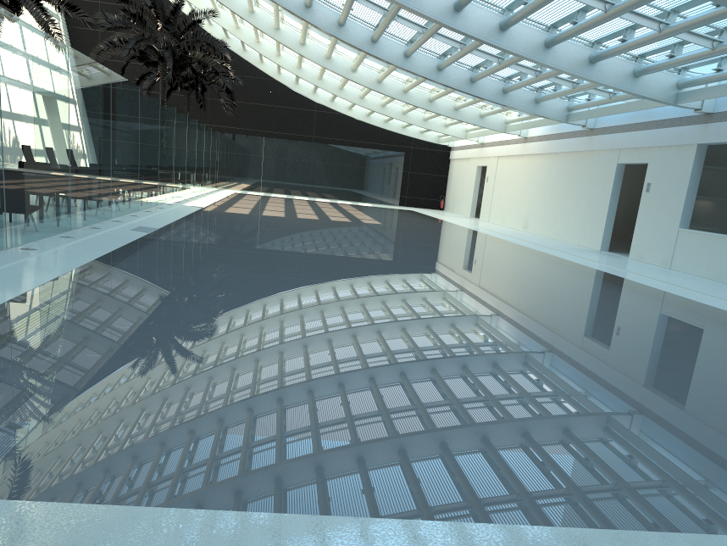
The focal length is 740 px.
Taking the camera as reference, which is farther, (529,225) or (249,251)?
(529,225)

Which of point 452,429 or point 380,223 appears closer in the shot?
point 452,429

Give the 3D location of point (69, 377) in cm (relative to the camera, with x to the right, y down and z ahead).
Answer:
(-174, 61, 430)

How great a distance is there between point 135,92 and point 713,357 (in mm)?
13511

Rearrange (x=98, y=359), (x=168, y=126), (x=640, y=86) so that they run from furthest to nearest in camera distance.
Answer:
(x=168, y=126) > (x=640, y=86) > (x=98, y=359)

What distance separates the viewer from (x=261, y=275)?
9.37 meters

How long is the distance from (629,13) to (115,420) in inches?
454

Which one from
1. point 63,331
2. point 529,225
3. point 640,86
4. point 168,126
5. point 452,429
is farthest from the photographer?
point 529,225

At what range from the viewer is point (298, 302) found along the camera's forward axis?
25.4 feet

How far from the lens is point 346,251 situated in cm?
1361

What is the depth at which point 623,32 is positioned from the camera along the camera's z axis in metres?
14.6

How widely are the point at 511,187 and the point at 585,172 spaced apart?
7030mm

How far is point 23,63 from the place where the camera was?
31.6ft

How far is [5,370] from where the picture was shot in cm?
431

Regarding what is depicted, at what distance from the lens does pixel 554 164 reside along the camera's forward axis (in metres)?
25.0

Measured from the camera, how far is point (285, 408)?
4.14m

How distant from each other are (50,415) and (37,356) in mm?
1186

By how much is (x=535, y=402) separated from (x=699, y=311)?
6526mm

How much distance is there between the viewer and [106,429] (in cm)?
352

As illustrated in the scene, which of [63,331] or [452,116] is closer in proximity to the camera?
[63,331]

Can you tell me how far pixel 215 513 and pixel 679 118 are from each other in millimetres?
16953

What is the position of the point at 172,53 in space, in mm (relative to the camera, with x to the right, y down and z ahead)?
(-6519, -7313, 26946)

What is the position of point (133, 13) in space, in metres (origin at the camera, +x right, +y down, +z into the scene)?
(-7.37, -8.12, 25.53)
